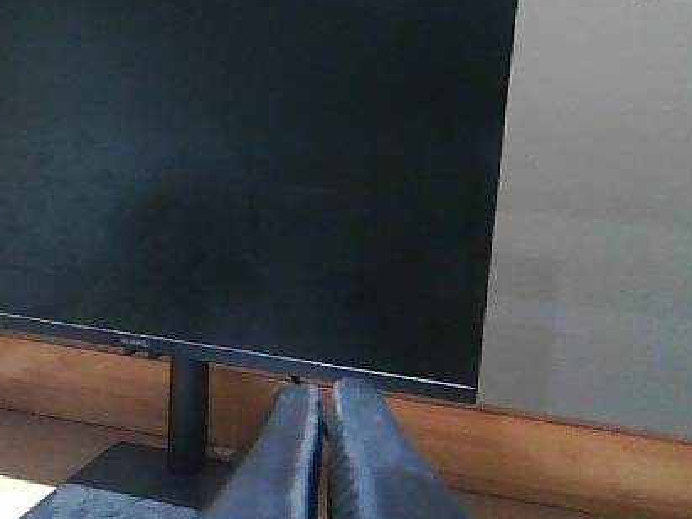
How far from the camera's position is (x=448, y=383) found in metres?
0.599

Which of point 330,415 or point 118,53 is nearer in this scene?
point 330,415

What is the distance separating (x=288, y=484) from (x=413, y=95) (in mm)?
509

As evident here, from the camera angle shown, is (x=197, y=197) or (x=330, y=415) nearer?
(x=330, y=415)

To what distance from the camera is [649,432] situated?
76.3cm

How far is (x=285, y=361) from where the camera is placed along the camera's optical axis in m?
0.635

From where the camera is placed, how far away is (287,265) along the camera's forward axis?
0.623 metres

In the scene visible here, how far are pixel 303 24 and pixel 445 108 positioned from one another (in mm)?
119

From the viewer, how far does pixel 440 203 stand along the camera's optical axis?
1.910ft

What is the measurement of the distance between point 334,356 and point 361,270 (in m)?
0.069

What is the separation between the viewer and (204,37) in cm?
61.2

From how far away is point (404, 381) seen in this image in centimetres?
60.7

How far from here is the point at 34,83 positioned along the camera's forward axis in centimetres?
65.8

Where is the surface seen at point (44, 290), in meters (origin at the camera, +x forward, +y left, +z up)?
(0.688, 0.250, -0.026)

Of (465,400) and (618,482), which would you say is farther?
(618,482)

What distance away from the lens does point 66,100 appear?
0.653 meters

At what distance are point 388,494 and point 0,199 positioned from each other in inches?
26.38

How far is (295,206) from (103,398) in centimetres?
38.2

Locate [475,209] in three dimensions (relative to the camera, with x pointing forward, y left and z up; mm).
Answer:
(576, -89, 34)

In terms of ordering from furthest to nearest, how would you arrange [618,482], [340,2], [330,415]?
[618,482] → [340,2] → [330,415]

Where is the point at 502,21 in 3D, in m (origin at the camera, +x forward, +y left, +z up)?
(0.555, -0.104, 0.158)

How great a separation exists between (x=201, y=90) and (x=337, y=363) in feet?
0.750

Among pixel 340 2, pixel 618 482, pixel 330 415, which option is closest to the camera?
pixel 330 415
